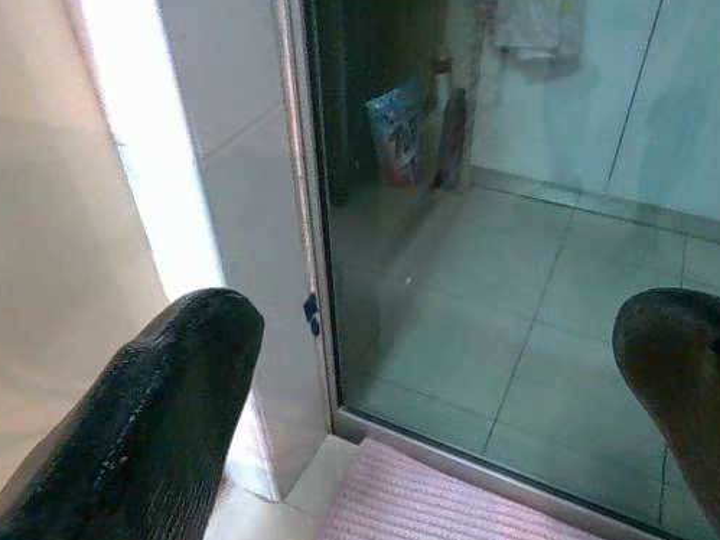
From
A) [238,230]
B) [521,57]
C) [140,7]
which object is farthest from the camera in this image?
[521,57]

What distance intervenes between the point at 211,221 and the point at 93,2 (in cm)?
18.4

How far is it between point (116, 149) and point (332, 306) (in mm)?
369

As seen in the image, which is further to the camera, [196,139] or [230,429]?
[196,139]

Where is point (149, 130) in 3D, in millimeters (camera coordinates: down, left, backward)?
(-108, 163, -462)

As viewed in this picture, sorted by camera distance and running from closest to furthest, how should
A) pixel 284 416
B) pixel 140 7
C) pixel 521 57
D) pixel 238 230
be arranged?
pixel 140 7, pixel 238 230, pixel 284 416, pixel 521 57

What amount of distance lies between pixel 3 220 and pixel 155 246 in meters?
0.14

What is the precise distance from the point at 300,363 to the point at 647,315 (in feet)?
2.32

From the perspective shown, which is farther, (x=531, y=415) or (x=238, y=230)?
(x=531, y=415)

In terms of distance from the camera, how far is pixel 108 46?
1.393ft

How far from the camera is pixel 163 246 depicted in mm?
549

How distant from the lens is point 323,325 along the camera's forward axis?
0.80m

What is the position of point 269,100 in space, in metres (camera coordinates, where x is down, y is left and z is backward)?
(-0.153, 0.082, -0.532)

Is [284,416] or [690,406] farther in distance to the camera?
[284,416]

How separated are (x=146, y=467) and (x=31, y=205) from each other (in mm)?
443

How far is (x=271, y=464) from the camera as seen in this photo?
2.616 ft

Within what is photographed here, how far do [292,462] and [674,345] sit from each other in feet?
2.69

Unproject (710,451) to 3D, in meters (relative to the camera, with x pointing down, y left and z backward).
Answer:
(0.026, -0.049, -0.079)

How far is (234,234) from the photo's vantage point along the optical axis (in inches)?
21.55

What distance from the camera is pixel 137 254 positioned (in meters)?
0.55

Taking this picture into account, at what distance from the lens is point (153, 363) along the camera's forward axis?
2.81 inches

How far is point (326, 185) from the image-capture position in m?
0.66

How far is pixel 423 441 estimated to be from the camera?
2.841 feet
